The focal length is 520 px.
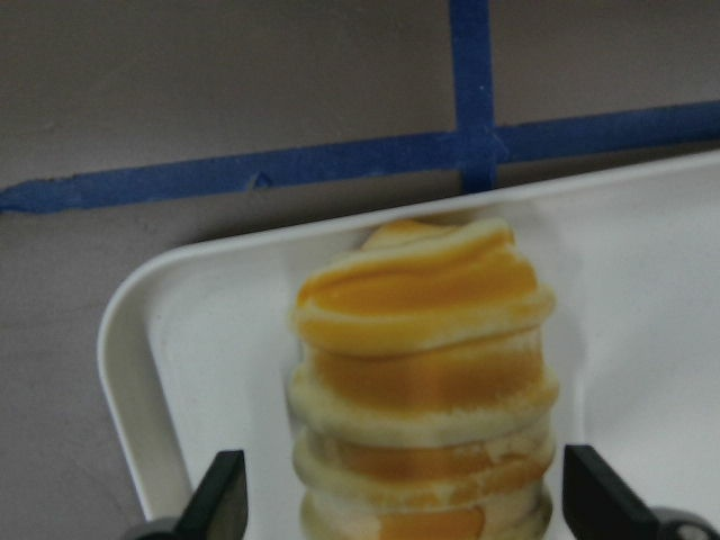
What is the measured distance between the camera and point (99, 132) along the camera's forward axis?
14.3cm

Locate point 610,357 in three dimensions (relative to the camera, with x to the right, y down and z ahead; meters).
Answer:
(0.071, 0.027, 0.152)

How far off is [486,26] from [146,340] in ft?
0.424

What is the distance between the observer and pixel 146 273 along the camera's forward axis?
139mm

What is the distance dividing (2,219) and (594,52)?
6.72 inches

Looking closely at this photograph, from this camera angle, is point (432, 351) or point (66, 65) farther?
point (66, 65)

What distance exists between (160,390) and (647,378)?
0.479 ft

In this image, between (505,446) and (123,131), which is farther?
(123,131)

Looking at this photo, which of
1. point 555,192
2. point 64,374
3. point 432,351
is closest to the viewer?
point 432,351

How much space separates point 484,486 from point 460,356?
3.1 centimetres

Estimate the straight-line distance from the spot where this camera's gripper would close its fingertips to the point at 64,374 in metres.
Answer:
0.108

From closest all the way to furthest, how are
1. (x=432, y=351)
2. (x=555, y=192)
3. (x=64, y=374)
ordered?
(x=432, y=351)
(x=555, y=192)
(x=64, y=374)

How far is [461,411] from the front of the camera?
11.4cm

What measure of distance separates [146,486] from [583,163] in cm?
15.7

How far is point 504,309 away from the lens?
0.116m

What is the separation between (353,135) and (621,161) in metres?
0.073

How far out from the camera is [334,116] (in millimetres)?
140

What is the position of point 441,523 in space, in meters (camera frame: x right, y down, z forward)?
(0.017, 0.059, 0.120)

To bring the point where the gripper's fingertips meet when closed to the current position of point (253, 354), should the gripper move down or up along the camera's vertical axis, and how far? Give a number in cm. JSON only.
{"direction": "up", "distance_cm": 3.4}

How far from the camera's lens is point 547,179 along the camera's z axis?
0.142 m

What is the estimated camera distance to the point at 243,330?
6.05 inches

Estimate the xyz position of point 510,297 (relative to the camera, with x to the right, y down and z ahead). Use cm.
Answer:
(3.2, 0.7, 11.7)

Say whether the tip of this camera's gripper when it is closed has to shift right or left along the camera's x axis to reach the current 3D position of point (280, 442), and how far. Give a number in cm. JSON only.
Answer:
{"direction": "left", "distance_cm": 3.8}

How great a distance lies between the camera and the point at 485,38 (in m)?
0.134

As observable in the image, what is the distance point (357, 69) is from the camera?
0.137 metres

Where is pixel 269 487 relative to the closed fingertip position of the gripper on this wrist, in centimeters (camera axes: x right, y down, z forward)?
(-4.2, 1.1, 0.6)

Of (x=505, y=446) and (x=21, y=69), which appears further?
(x=21, y=69)
